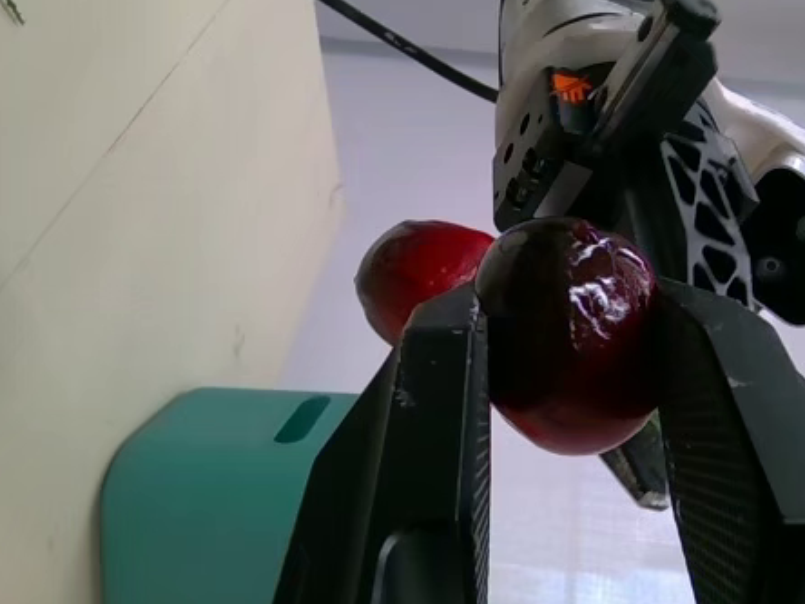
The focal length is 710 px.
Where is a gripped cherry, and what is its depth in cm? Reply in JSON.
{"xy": [562, 329], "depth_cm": 8.7}
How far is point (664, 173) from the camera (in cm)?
13.1
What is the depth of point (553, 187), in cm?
15.7
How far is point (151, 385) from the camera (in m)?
0.487
